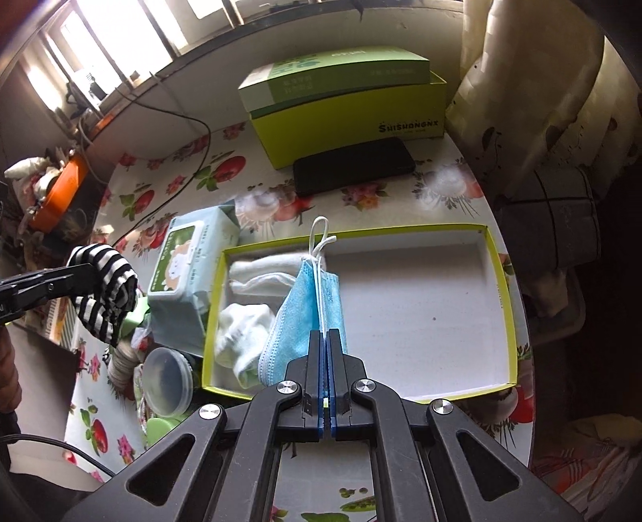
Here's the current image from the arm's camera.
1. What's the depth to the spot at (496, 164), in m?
approximately 0.314 meters
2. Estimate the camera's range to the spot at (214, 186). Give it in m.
approximately 0.380 meters
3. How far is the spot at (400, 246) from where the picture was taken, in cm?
approximately 24.2 centimeters
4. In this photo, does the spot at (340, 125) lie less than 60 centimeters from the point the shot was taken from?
yes
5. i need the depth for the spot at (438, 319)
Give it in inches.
approximately 8.1 inches
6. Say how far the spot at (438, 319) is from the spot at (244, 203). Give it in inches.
approximately 11.5 inches
